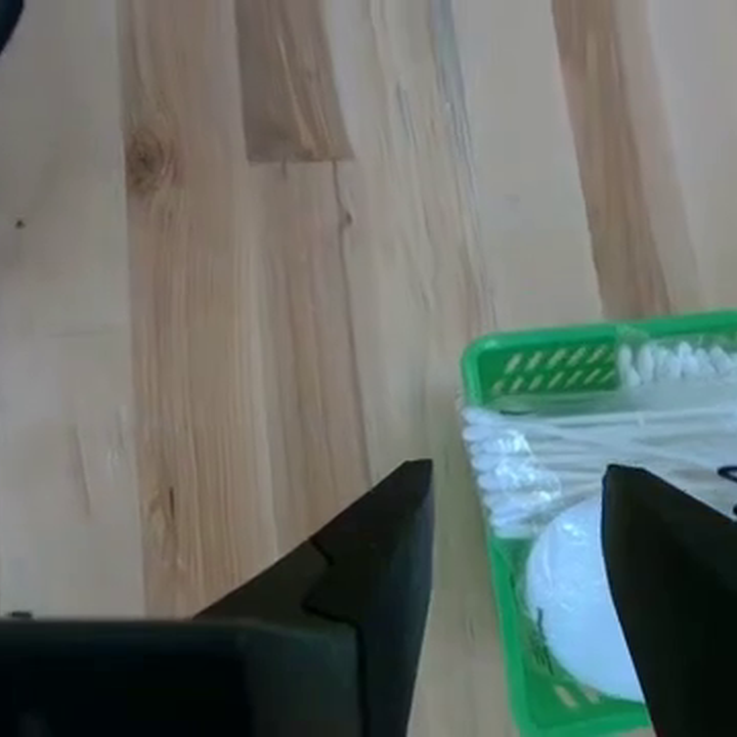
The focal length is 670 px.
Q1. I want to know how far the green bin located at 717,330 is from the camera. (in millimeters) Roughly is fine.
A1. Approx. 204 mm

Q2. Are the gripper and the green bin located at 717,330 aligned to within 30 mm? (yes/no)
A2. No

